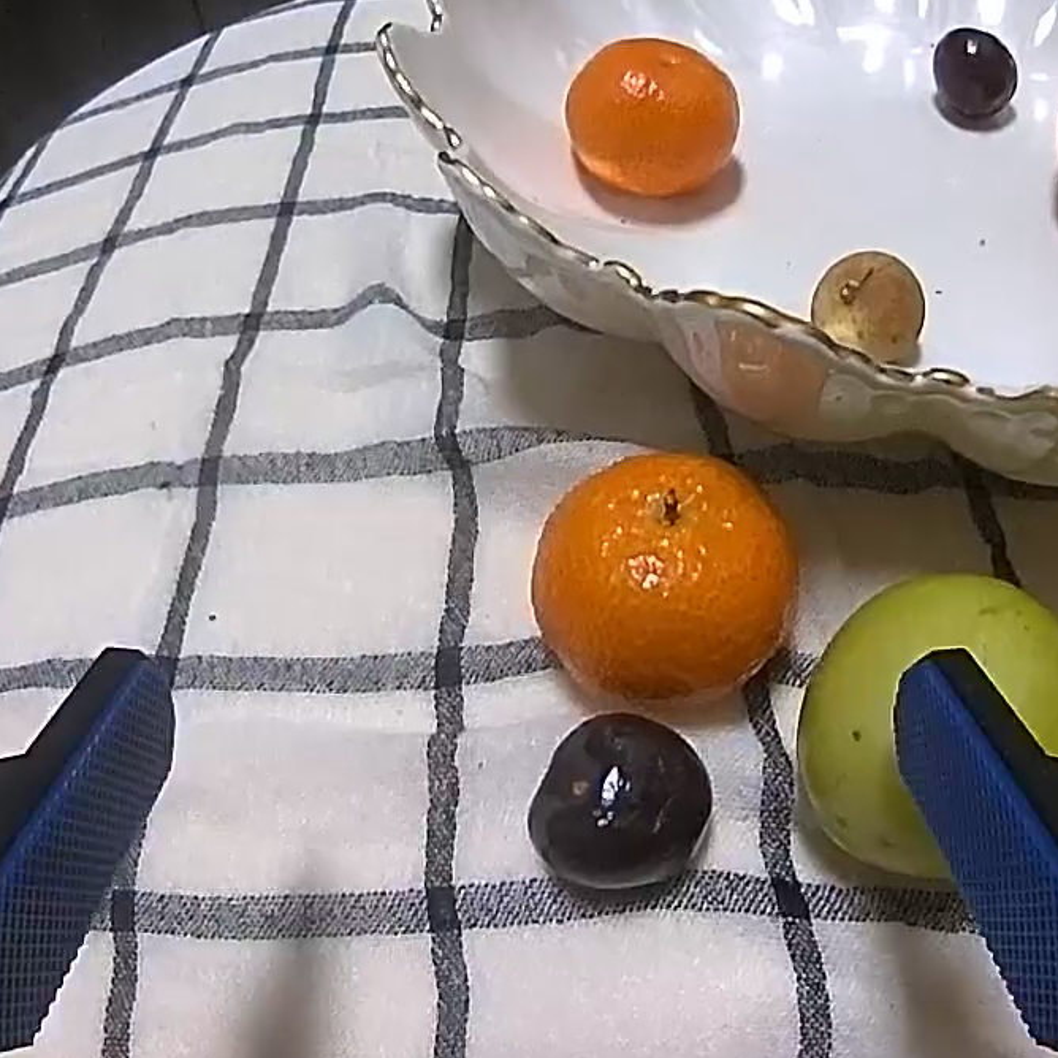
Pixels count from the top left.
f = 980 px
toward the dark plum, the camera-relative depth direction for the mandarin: closer
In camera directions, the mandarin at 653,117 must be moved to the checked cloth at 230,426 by 10.6 cm to the left, 7.9 cm down and 0.8 cm back.
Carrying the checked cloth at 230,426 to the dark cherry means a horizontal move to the right in the frame.
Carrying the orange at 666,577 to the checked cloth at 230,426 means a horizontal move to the left in the frame.
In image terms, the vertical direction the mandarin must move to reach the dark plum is down.
